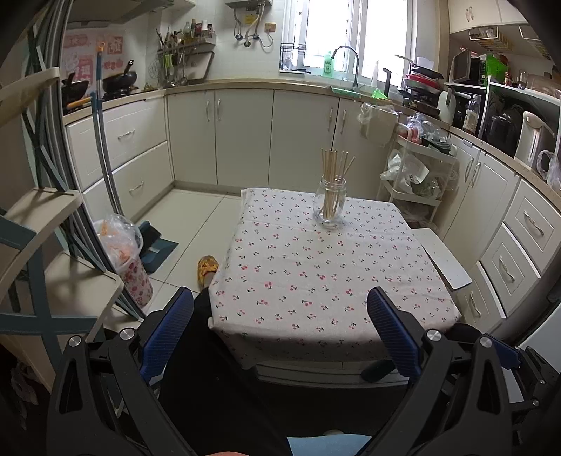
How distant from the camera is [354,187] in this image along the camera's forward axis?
1332 mm

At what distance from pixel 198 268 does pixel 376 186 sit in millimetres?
1151

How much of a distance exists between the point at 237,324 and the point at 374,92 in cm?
142.0

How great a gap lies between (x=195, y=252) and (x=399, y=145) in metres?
1.257

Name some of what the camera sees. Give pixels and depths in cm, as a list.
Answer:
- cherry-print counter (315,281): 42.2 cm

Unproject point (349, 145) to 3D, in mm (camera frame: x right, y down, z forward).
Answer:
(416, -494, 1169)

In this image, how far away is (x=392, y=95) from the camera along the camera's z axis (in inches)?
53.24

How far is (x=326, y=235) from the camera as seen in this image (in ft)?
1.800

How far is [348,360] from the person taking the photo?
0.344m

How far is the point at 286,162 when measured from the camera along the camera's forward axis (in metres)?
1.319

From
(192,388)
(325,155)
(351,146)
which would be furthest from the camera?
(351,146)

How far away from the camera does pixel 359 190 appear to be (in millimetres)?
1333

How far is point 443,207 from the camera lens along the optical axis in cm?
104.5

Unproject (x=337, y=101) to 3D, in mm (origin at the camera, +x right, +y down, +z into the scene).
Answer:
(328, -713, 1036)

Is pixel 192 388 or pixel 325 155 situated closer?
pixel 192 388

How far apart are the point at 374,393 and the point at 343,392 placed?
0.123 metres

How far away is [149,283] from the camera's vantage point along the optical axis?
2.612 feet

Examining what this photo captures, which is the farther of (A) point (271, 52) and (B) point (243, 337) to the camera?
(A) point (271, 52)
